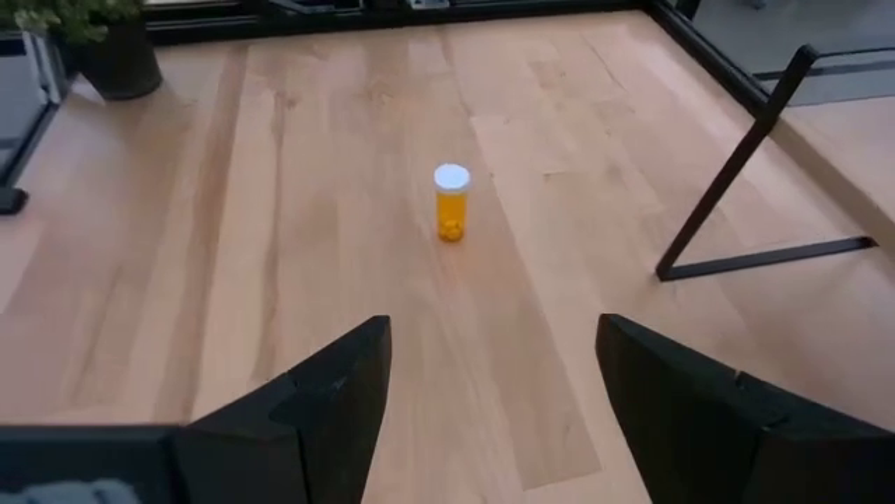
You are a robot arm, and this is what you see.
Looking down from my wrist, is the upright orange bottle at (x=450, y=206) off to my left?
yes

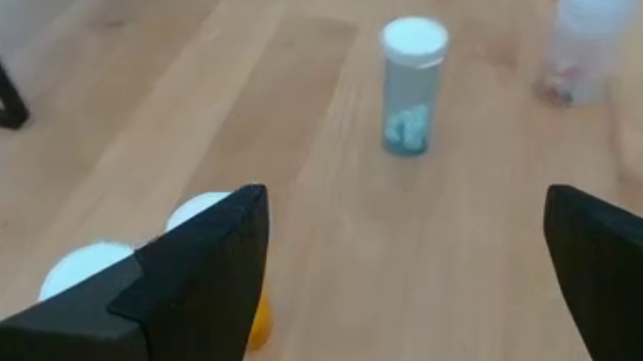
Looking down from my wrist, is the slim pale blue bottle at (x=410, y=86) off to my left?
no

